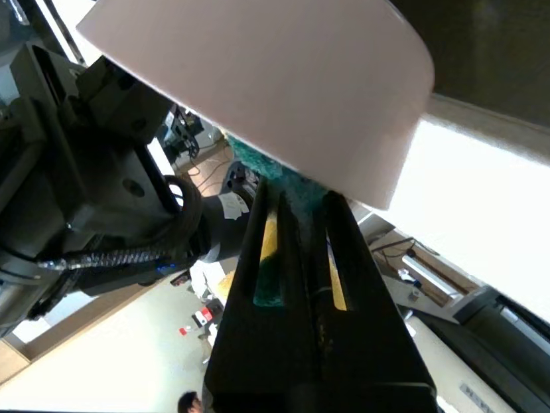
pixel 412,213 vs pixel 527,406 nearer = pixel 412,213
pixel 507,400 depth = 38.7 cm
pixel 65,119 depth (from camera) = 16.6 cm
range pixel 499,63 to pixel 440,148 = 6.3 cm
